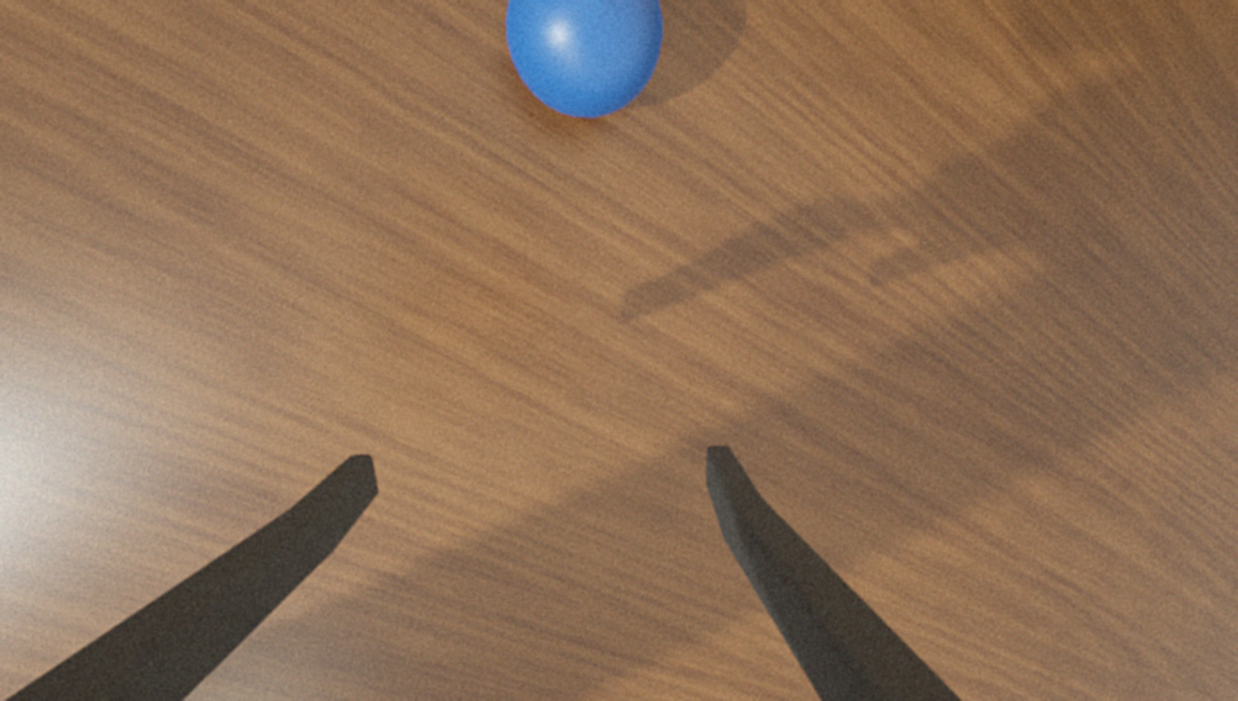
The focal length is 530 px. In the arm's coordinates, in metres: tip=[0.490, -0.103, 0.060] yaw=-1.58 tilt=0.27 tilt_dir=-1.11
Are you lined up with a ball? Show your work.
Ball: pixel (584, 51)
Where the gripper would land: (518, 387)
Error right in the picture: about 0.019 m
Error up in the picture: about 0.096 m
Picture right, in the arm's axes = (cos(yaw), sin(yaw)) = (cos(-1.58), sin(-1.58)) = (-0.009, -1.000)
Picture up, in the arm's axes = (-sin(yaw), cos(yaw)) = (1.000, -0.009)
Move = error right * picture right + error up * picture up = 0.019 * (-0.009, -1.000) + 0.096 * (1.000, -0.009) = (0.096, -0.020) m
Target = tip + move = (0.490, -0.103) + (0.096, -0.020) = (0.586, -0.123) m
Length of the move = sqrt(0.096^2 + (-0.020)^2) = 0.098 m
Lined up (within 0.02 m)? 0.098 >= 0.02, so no
